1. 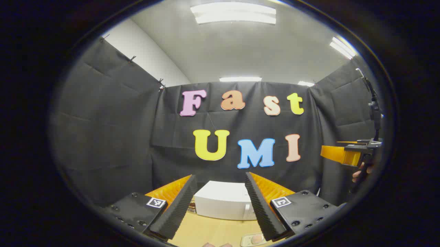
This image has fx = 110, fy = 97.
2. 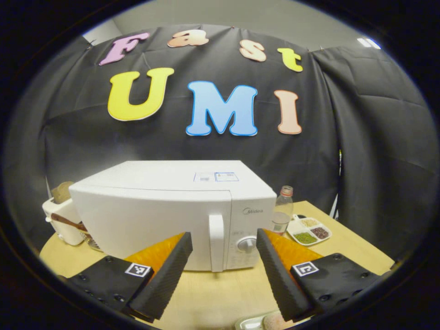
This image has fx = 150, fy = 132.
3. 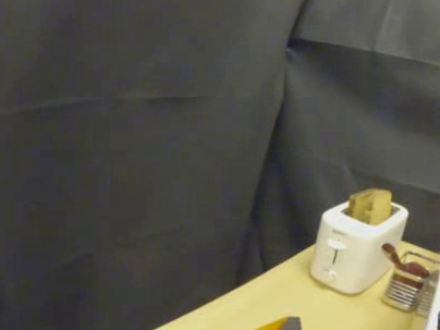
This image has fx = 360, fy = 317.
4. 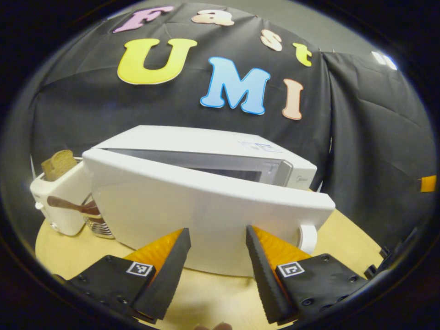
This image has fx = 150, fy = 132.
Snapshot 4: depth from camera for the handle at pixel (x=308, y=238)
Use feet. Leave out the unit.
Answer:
0.4
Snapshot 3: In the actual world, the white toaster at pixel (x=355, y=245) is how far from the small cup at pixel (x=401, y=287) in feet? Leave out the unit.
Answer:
0.5
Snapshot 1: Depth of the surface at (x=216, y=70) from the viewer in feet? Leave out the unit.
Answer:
9.8
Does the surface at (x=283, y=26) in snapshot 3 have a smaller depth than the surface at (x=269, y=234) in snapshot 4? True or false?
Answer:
false
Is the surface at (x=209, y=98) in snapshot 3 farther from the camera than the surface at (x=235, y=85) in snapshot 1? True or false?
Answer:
false
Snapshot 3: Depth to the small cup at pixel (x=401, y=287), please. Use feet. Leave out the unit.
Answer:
1.9
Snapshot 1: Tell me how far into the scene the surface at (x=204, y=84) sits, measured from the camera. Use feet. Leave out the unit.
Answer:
4.3
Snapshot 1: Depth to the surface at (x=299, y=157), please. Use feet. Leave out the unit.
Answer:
2.9
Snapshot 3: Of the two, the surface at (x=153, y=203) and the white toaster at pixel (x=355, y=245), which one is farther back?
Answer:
surface at (x=153, y=203)
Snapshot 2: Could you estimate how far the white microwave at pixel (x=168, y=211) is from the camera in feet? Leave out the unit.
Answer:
0.7
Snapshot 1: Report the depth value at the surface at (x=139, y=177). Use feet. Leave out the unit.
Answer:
2.4
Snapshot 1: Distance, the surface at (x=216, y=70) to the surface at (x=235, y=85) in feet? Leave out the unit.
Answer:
7.3
